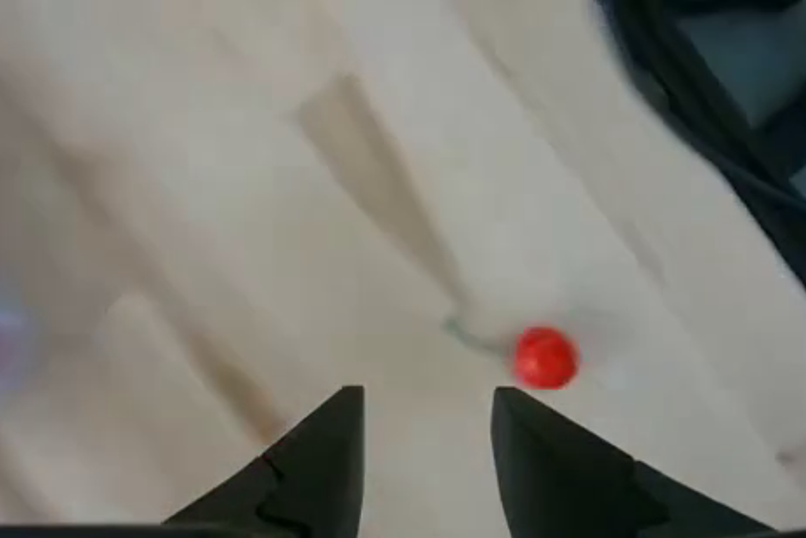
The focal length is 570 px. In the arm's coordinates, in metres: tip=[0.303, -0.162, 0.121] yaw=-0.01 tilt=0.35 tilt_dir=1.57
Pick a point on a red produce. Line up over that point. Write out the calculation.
Red produce: pixel (545, 355)
Going straight down, the gripper lands at: (414, 365)
Error right in the picture ≈ 0.052 m
Error up in the picture ≈ 0.005 m
Picture right, in the arm's axes = (cos(yaw), sin(yaw)) = (cos(-0.01), sin(-0.01)) = (1.000, -0.010)
Picture up, in the arm's axes = (-sin(yaw), cos(yaw)) = (0.010, 1.000)
Move = error right × picture right + error up × picture up = 0.052 × (1.000, -0.010) + 0.005 × (0.010, 1.000) = (0.052, 0.004) m
Target = tip + move = (0.303, -0.162) + (0.052, 0.004) = (0.355, -0.158) m
Length of the move = √(0.052² + 0.004²) = 0.052 m
Lined up already (within 0.02 m)? 0.052 ≥ 0.02, so no
